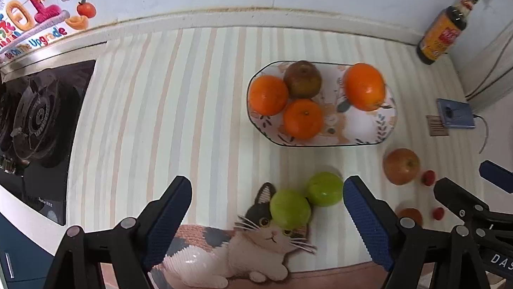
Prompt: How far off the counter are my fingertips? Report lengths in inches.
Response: approx. 8.3 inches

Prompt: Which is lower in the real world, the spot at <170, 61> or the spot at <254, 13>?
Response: the spot at <170, 61>

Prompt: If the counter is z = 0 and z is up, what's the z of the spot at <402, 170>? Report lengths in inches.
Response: approx. 2.1 inches

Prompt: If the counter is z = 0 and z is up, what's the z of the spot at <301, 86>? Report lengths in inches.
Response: approx. 2.2 inches

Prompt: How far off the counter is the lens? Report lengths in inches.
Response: approx. 13.6 inches

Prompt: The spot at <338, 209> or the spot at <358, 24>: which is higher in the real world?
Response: the spot at <358, 24>

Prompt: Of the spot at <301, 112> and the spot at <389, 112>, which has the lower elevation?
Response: the spot at <389, 112>

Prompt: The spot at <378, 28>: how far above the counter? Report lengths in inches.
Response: approx. 1.1 inches

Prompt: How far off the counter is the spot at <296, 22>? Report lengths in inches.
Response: approx. 0.7 inches

